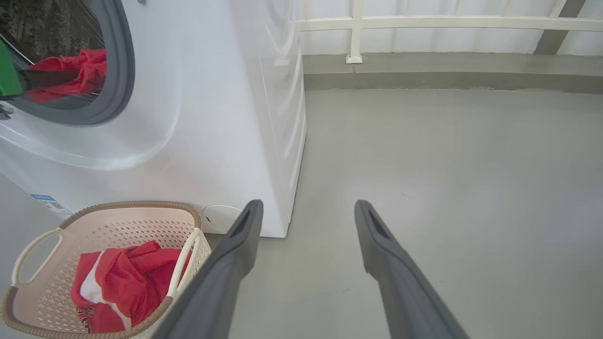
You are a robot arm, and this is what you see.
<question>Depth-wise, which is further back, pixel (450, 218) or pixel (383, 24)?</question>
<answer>pixel (383, 24)</answer>
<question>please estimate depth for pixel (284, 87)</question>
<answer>44.4 centimetres</answer>
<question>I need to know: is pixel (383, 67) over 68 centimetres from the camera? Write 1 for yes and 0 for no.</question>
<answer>1</answer>
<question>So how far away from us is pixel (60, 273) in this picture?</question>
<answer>40.8 centimetres</answer>
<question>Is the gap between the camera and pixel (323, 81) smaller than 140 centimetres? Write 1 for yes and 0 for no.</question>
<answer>1</answer>
